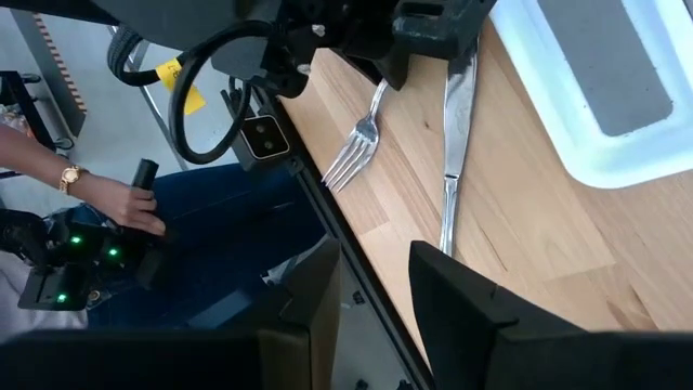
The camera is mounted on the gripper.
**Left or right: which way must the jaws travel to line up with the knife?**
right

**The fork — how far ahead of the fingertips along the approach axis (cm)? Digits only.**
21.8

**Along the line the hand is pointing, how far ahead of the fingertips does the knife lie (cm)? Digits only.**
16.0

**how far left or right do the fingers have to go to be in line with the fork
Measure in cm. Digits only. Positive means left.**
0.5

